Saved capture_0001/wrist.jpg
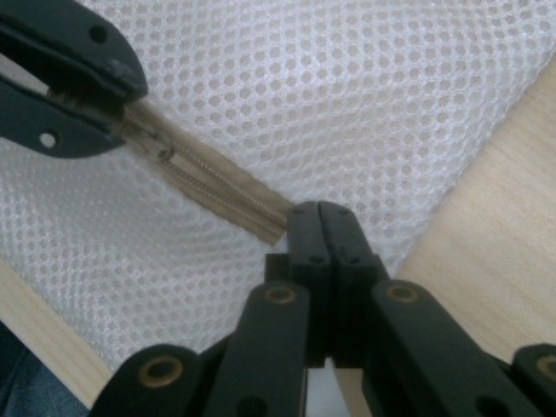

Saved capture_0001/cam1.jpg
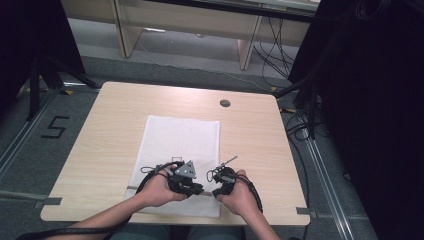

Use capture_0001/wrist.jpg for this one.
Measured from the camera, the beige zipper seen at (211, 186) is 11 centimetres away.
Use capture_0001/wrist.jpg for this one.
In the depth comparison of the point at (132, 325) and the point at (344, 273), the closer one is the point at (344, 273).
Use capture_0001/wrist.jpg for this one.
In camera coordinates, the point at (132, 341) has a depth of 11 centimetres.
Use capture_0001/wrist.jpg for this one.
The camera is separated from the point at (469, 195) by 11 centimetres.
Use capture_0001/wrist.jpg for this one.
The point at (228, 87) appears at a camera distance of 11 centimetres.
